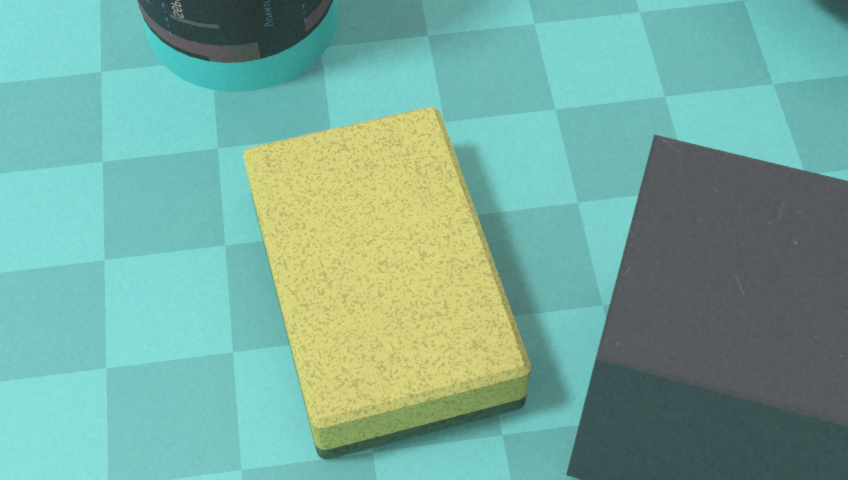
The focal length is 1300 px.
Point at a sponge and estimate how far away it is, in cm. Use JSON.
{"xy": [385, 282], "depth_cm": 35.8}
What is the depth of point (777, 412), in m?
0.288
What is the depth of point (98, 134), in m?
0.415
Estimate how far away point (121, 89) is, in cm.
42.4
